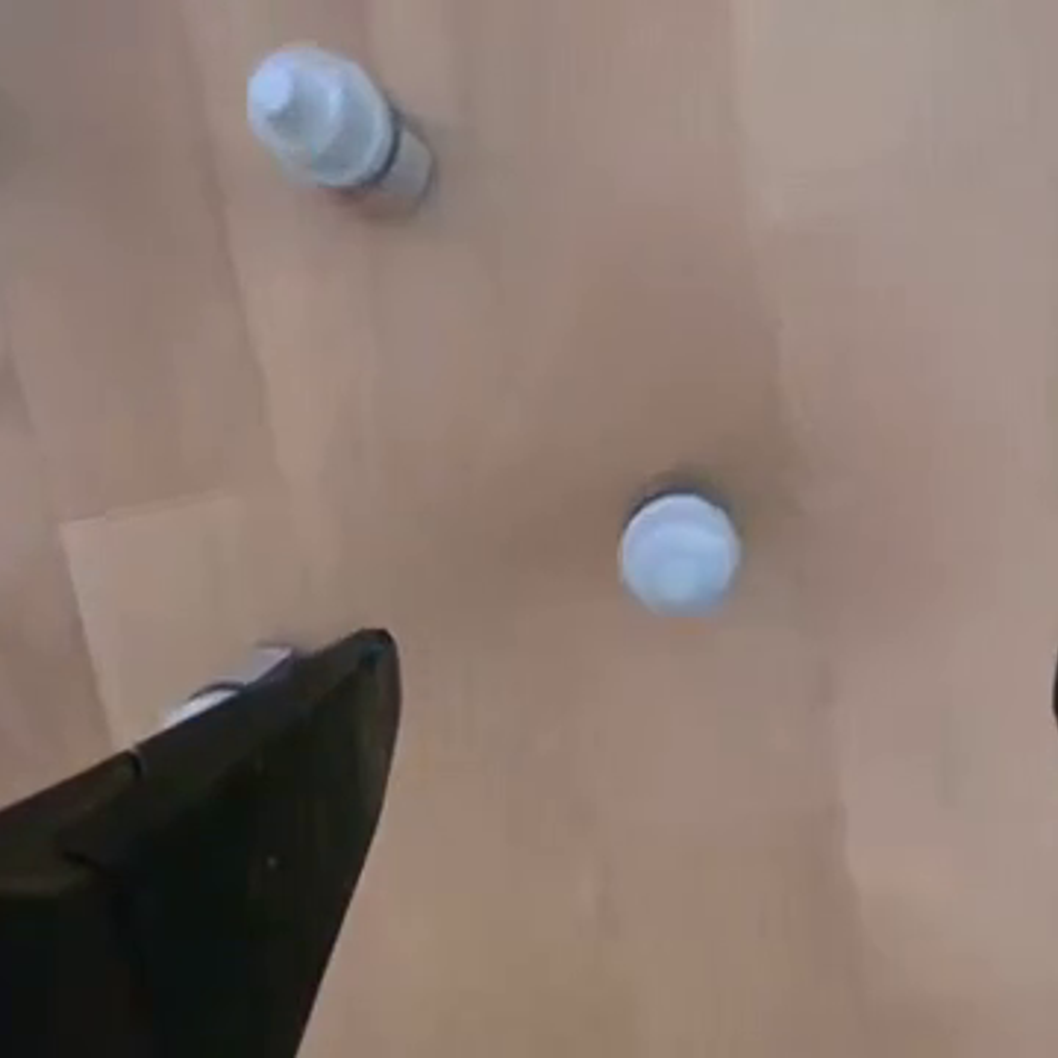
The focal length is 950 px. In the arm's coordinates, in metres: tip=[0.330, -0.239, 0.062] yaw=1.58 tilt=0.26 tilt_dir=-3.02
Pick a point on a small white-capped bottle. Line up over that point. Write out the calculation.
Small white-capped bottle: at (677, 553)
Going straight down, the gripper lands at: (700, 630)
Gap right in the image ~ -0.004 m
Gap up in the image ~ 0.011 m
Image right, in the arm's axes = (cos(yaw), sin(yaw)) = (cos(1.58), sin(1.58)) = (-0.009, 1.000)
Image up, in the arm's axes = (-sin(yaw), cos(yaw)) = (-1.000, -0.009)
Move = gap right * image right + gap up * image up = -0.004 * (-0.009, 1.000) + 0.011 * (-1.000, -0.009) = (-0.011, -0.004) m
New position = tip + move = (0.330, -0.239) + (-0.011, -0.004) = (0.319, -0.243) m
Distance to move = sqrt((-0.011)**2 + (-0.004)**2) = 0.012 m
Lined up already (within 0.02 m)? 0.012 < 0.02, so yes
